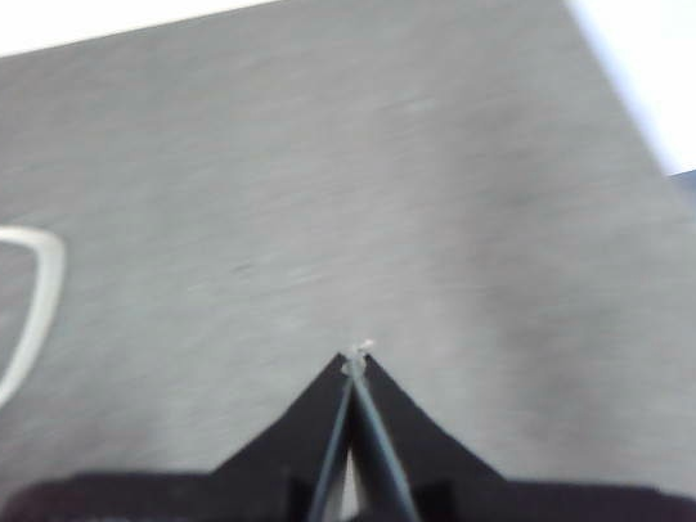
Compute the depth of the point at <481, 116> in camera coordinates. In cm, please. Maybe 52.3 cm.
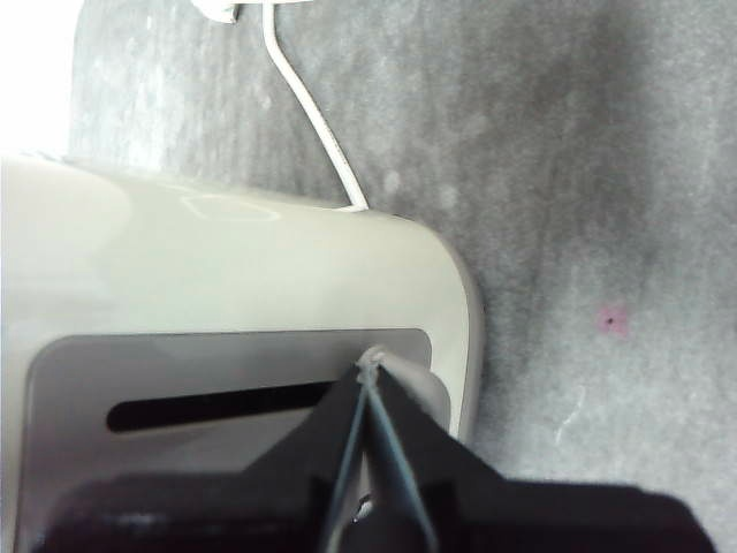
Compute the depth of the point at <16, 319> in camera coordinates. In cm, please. Maybe 9.6 cm.
